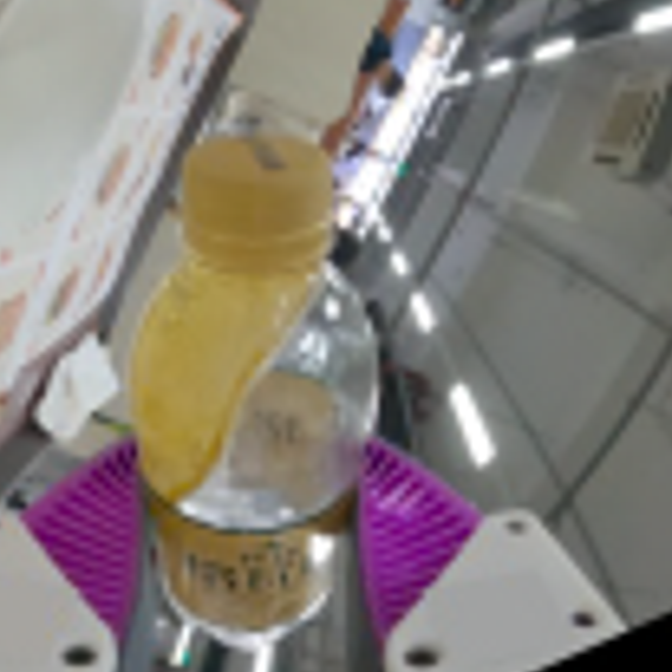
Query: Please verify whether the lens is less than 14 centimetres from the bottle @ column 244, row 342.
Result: Yes
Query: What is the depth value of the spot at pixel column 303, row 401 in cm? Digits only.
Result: 10.1
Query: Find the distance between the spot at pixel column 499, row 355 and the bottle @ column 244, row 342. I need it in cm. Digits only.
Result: 595.9
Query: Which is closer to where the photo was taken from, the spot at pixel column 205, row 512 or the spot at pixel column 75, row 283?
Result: spot at pixel column 205, row 512
